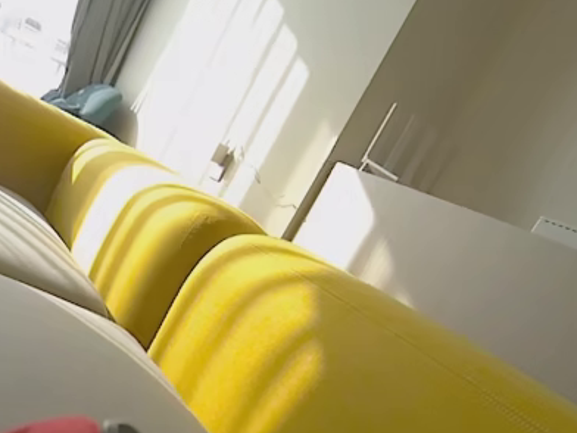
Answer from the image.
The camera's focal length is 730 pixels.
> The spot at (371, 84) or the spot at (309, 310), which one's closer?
spot at (309, 310)
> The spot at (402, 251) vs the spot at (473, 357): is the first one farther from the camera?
yes
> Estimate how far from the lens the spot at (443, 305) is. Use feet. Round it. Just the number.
5
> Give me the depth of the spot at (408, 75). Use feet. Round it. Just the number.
7
